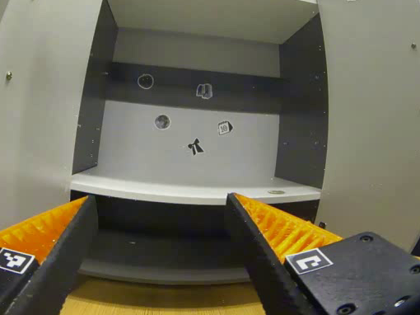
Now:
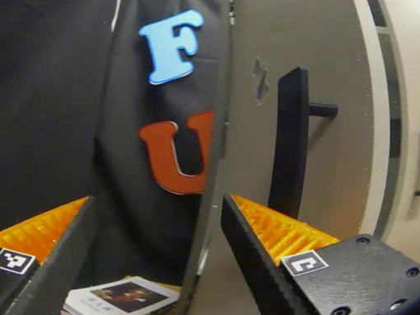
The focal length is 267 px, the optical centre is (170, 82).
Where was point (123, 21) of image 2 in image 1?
out of view
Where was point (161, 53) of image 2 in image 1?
hidden
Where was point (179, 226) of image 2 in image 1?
hidden
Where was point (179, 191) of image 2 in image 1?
hidden
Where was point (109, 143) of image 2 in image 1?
hidden
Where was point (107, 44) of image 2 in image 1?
hidden
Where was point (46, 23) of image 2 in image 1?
out of view
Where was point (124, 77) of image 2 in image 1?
hidden
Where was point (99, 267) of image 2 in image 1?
hidden
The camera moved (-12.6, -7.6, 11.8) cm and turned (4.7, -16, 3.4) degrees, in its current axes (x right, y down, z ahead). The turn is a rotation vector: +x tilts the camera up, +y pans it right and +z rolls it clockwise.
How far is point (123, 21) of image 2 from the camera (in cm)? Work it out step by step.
Same point in image 1: out of view, so can't triangulate
Depth ≈ 110.9 cm
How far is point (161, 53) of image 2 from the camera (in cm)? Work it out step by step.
Same point in image 1: hidden, so can't triangulate
Depth ≈ 100.2 cm
